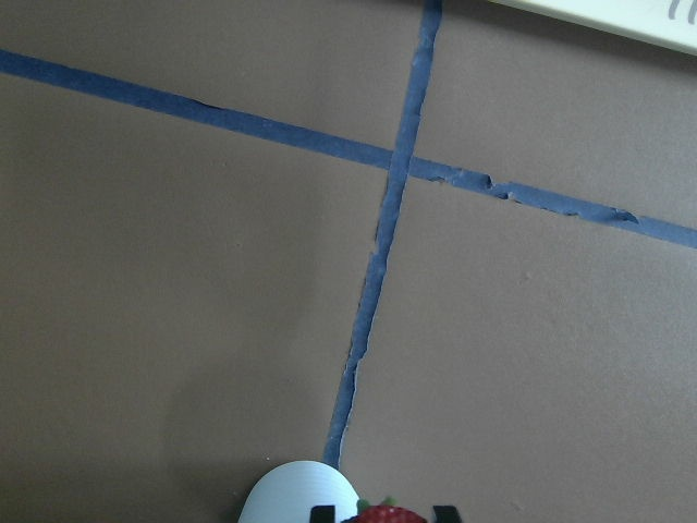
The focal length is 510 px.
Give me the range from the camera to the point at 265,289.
Roughly 248 millimeters.
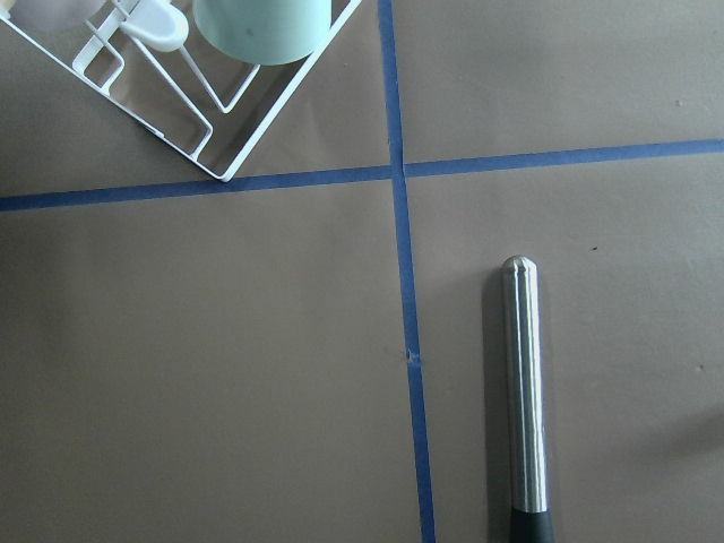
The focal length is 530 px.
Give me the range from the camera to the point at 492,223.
Roughly 373 millimeters.
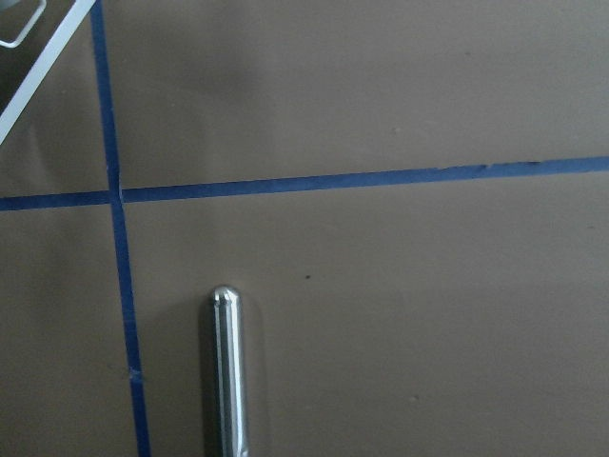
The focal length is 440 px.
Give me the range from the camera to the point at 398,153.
Roughly 311 millimeters.
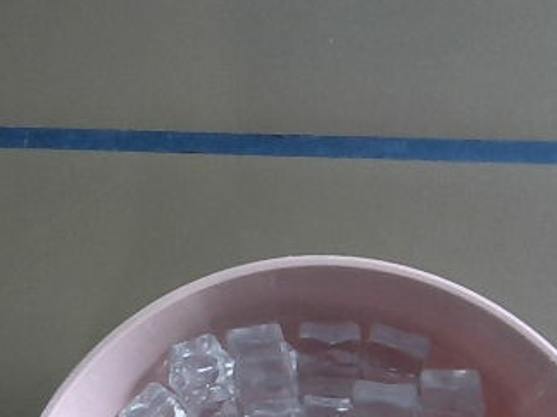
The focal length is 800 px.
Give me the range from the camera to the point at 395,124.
Roughly 359 millimeters.
